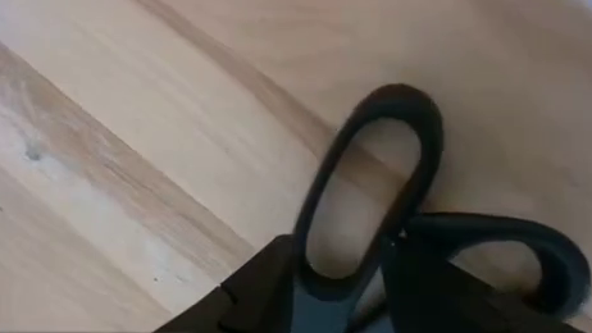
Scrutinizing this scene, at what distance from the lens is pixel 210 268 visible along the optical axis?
119mm

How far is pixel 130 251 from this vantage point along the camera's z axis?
0.419 ft

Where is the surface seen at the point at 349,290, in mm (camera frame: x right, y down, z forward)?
(13, 31, 104)

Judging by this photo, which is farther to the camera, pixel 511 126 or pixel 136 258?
pixel 136 258

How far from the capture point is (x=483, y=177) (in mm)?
89

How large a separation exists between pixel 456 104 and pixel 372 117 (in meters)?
0.018

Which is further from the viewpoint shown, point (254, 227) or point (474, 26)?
point (254, 227)

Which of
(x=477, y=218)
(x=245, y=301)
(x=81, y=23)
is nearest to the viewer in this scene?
(x=245, y=301)

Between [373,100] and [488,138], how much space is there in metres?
0.025

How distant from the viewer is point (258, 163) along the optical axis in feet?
0.348

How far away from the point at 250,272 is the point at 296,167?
0.032m

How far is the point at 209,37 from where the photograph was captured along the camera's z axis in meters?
0.102

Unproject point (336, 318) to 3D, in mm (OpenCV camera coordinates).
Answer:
(10, 39, 106)

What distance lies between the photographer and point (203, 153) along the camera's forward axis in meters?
0.110

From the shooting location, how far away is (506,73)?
0.274 feet

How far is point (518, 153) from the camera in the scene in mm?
86

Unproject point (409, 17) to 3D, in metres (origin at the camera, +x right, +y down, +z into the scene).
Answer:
(0.023, -0.031, 0.087)

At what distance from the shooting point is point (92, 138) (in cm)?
12.1

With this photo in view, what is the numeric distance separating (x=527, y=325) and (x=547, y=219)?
3.6 centimetres

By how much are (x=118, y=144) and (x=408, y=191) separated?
0.080m

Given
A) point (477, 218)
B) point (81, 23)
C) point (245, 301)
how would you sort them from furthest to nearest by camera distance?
point (81, 23)
point (477, 218)
point (245, 301)

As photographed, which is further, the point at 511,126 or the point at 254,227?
the point at 254,227

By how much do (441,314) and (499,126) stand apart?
0.134 feet
